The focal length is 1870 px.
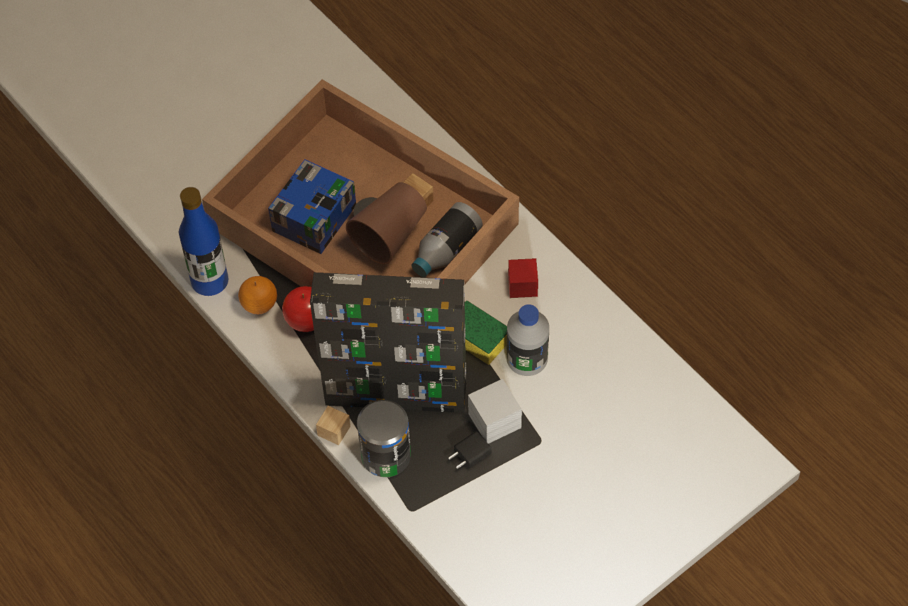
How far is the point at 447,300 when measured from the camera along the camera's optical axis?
2.580 metres

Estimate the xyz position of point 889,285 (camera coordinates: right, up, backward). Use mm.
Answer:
(911, 36, -3916)

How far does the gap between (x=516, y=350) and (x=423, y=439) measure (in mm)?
193

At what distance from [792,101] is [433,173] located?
1409mm

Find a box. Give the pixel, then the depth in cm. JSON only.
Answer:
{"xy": [312, 206], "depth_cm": 294.4}

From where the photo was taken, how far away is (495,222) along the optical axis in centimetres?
291.6

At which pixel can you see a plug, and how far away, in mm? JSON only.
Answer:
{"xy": [472, 450], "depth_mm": 2765}

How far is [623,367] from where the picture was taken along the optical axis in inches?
112.62

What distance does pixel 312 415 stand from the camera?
2825 mm

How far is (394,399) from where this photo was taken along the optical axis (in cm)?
280.0

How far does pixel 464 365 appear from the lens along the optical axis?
2.741 metres

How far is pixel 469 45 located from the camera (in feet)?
14.038

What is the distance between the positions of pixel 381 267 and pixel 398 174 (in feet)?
0.596

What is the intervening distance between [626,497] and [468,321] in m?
0.364

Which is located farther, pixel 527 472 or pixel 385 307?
pixel 527 472

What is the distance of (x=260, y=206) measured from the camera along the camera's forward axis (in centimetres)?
302.7

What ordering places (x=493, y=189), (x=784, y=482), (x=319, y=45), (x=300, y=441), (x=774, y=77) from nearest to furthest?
(x=784, y=482) < (x=493, y=189) < (x=319, y=45) < (x=300, y=441) < (x=774, y=77)

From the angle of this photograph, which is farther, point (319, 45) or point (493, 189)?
point (319, 45)

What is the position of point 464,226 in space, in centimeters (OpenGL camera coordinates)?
(1.6, 12.1, -293.6)
